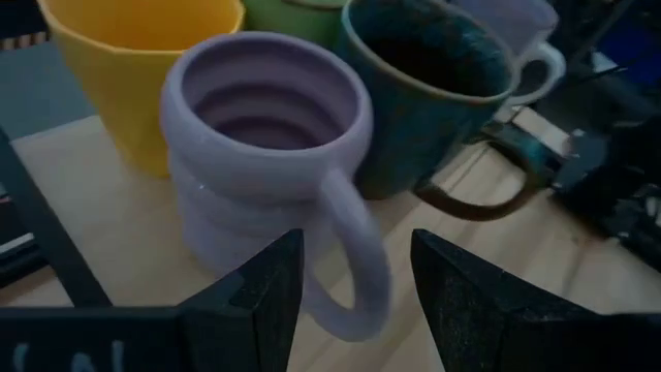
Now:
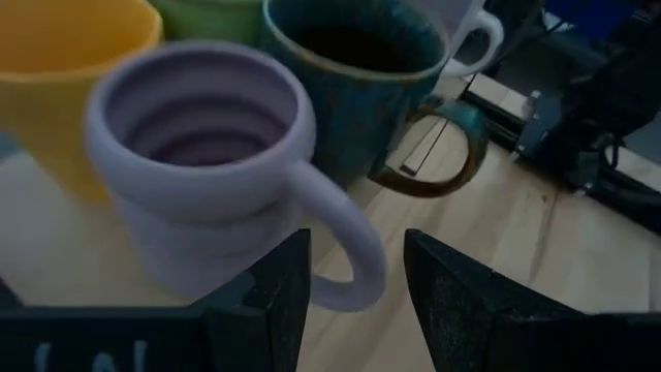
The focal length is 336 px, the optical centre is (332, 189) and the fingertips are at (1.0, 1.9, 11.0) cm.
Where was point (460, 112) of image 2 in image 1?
[522, 139]
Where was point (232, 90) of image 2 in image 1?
[301, 84]
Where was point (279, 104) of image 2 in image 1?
[339, 106]
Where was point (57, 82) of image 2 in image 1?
[147, 57]
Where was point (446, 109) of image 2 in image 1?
[507, 135]
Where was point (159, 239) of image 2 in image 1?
[204, 210]
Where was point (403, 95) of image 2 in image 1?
[465, 117]
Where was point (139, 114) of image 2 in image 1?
[213, 89]
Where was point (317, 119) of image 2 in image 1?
[375, 126]
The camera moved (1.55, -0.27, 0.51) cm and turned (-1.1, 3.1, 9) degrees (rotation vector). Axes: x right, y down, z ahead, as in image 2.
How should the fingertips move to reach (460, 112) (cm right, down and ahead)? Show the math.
Match in image 1: (522, 139)
Lens distortion: small
Without the rotation = (522, 139) rotated by (1.1, -3.1, -9) degrees = (489, 107)
Shift in x = 489 - 460 = 29 px
Pixels from centre = 489 - 332 = 157 px
Depth = (focal length * move right - pixels from centre * move ahead) / shift = (336 * 1.55 - 157 * 0.51) / 29 = (520.8 - 80.07) / 29 = 440.73 / 29 = 15.2 cm
Right of the camera = (x - centre x) * depth / focal length = (460 - 332) * 15.2 / 336 = 5.8 cm
Down from the camera = (y - centre y) * depth / focal length = (112 - 189) * 15.2 / 336 = -3.5 cm
From the fingertips = (right, down, depth) - fingertips = (5.8, -3.5, 15.2) - (1.0, 1.9, 11.0) = (4.8, -5.4, 4.2) cm
Between the fingers? no
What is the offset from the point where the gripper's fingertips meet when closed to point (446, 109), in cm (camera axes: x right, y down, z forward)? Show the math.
Match in image 1: (507, 135)
Lens distortion: small
Without the rotation = (507, 135) rotated by (1.1, -3.1, -9) degrees = (474, 105)
Shift in x = 474 - 446 = 28 px
Pixels from centre = 474 - 332 = 142 px
Depth = (focal length * move right - pixels from centre * move ahead) / shift = (336 * 1.55 - 142 * 0.51) / 28 = (520.8 - 72.42) / 28 = 448.38 / 28 = 16.0 cm
Right of the camera = (x - centre x) * depth / focal length = (446 - 332) * 16.0 / 336 = 5.4 cm
Down from the camera = (y - centre y) * depth / focal length = (109 - 189) * 16.0 / 336 = -3.8 cm
From the fingertips = (right, down, depth) - fingertips = (5.4, -3.8, 16.0) - (1.0, 1.9, 11.0) = (4.4, -5.7, 5.0) cm
Between the fingers? no
